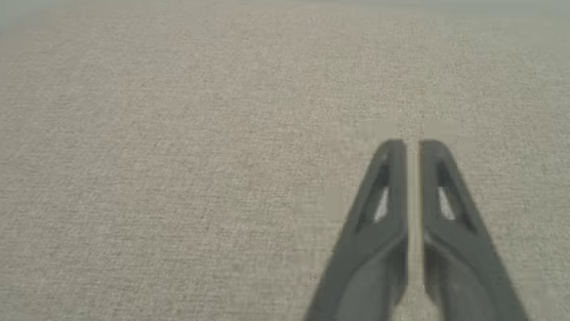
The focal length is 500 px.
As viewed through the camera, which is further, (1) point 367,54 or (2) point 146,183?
(1) point 367,54

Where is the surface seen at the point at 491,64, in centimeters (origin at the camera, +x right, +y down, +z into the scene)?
(15.5, -7.3, 35.5)

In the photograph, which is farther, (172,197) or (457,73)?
(457,73)

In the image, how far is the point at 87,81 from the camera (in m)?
0.379

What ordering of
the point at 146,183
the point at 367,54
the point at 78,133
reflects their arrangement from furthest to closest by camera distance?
1. the point at 367,54
2. the point at 78,133
3. the point at 146,183

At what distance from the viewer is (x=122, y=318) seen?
235 millimetres

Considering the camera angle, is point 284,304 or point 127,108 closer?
point 284,304

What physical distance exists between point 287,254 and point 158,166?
9.7 cm

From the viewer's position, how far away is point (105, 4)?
50.3cm

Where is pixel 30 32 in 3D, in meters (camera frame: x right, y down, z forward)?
(-0.204, -0.107, 0.468)

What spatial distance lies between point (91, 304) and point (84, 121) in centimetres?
13.5

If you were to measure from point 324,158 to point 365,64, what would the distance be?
0.361ft

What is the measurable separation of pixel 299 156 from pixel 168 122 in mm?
88

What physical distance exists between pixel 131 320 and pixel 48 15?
0.357 m

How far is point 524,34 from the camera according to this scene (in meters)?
0.401

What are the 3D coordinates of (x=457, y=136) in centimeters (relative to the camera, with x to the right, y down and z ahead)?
(10.3, -1.3, 29.0)

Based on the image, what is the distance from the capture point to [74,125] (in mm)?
339

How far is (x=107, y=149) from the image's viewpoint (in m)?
0.317

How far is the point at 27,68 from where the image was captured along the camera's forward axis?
1.342 ft

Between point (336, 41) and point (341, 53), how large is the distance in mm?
25

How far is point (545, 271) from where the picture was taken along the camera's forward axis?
21.8cm

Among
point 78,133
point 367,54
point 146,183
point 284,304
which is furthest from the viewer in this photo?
point 367,54

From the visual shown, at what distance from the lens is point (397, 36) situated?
40.3cm
